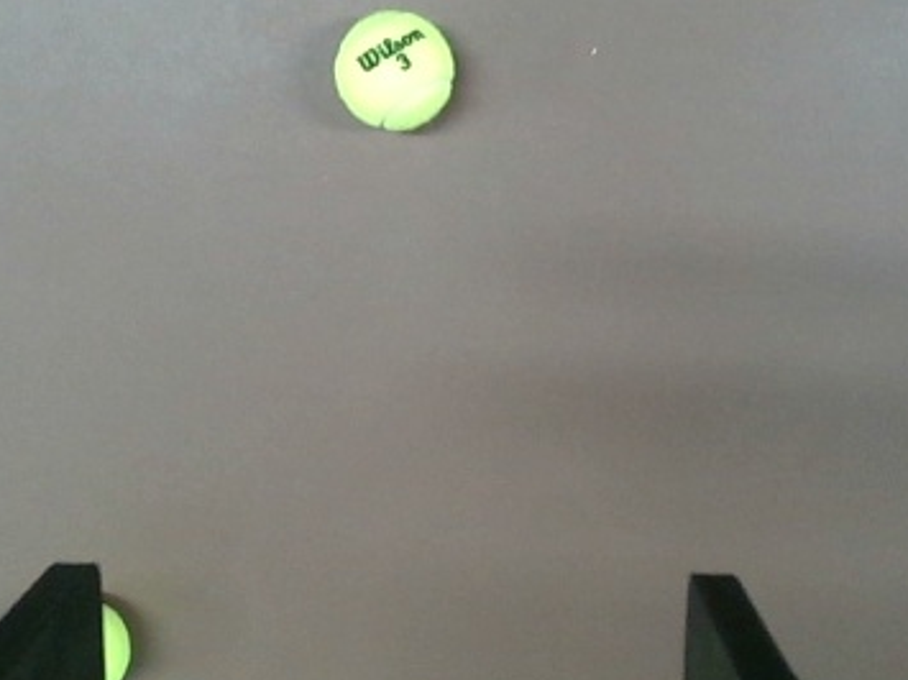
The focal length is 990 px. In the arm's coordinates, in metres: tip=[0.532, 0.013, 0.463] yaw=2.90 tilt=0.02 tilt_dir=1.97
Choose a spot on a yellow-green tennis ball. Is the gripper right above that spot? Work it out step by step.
Yellow-green tennis ball: at (395, 65)
Going straight down, the gripper lands at: (434, 275)
Gap right in the picture ≈ -0.018 m
Gap up in the picture ≈ 0.126 m
Picture right, in the arm's axes = (cos(yaw), sin(yaw)) = (cos(2.90), sin(2.90)) = (-0.971, 0.239)
Picture up, in the arm's axes = (-sin(yaw), cos(yaw)) = (-0.239, -0.971)
Move = gap right × picture right + gap up × picture up = -0.018 × (-0.971, 0.239) + 0.126 × (-0.239, -0.971) = (-0.013, -0.127) m
Target = tip + move = (0.532, 0.013) + (-0.013, -0.127) = (0.519, -0.114) m
Distance to move = √((-0.013)² + (-0.127)²) = 0.128 m
Lined up (within 0.02 m)? 0.128 ≥ 0.02, so no
